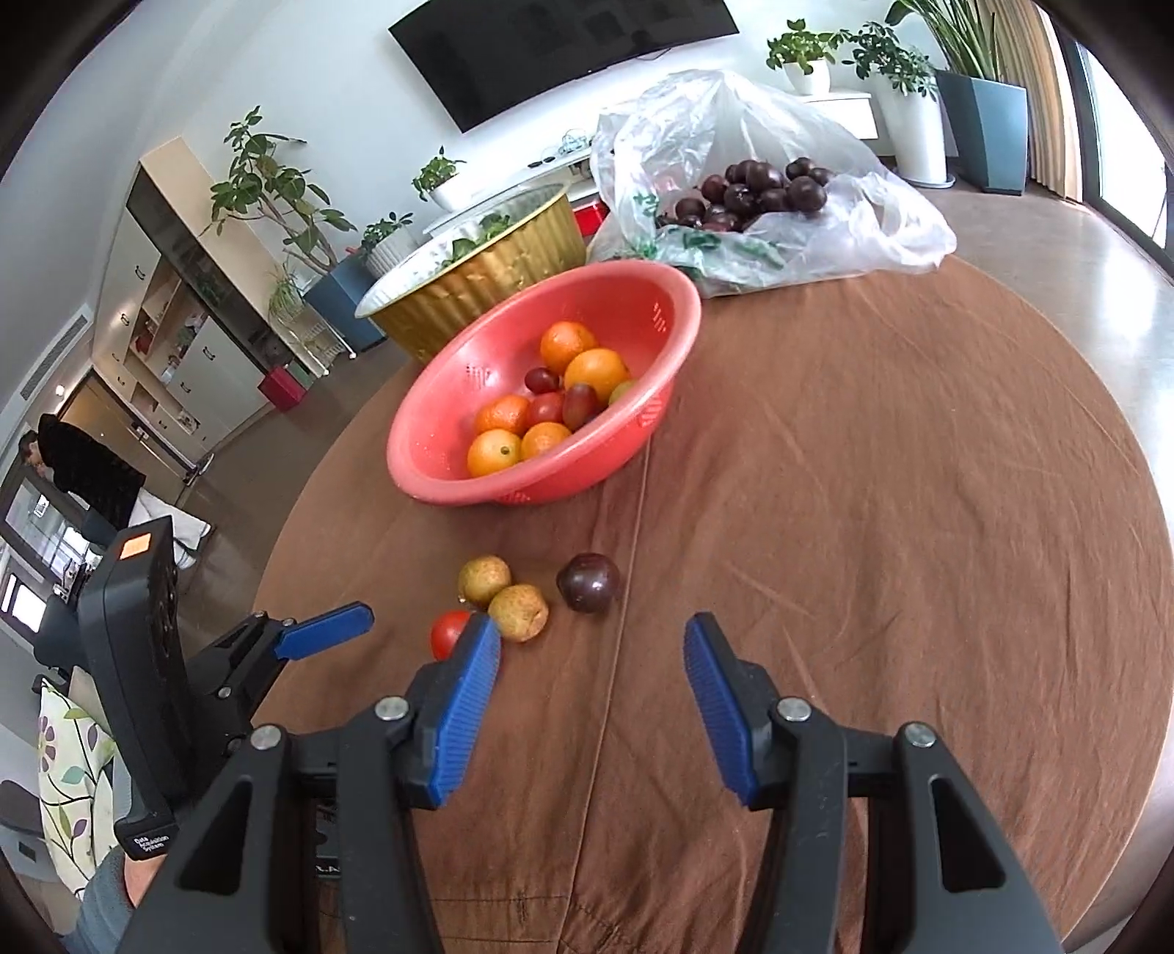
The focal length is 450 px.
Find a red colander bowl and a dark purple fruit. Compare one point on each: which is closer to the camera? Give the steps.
Red colander bowl: at (642, 310), depth ≈ 25.6 cm
Dark purple fruit: at (588, 584), depth ≈ 17.8 cm
Depths: 17.8 < 25.6
Closer to the camera: dark purple fruit
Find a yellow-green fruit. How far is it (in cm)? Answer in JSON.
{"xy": [483, 577], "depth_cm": 20.5}
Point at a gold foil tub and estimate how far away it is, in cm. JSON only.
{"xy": [422, 306], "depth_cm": 31.6}
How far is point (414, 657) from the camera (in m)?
0.222
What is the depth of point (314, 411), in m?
2.235
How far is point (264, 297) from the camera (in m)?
2.111
